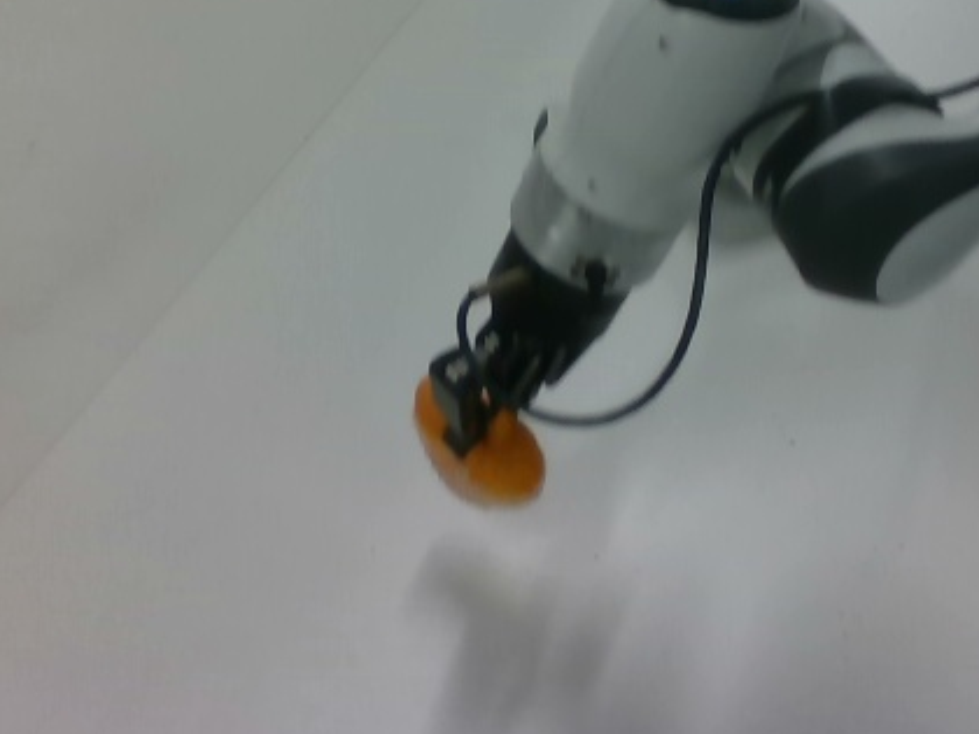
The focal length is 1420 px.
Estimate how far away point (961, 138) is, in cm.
66.7
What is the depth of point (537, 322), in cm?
75.2
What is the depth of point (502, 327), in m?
0.765
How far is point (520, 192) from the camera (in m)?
0.737
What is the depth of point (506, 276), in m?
0.755
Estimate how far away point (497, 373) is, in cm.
78.5
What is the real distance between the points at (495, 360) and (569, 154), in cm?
13.7
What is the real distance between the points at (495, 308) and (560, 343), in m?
0.040
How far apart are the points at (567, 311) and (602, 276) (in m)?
0.037
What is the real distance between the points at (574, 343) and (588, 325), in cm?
1.5
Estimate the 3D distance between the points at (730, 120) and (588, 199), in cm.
8.1
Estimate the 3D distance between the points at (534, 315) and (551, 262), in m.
0.042
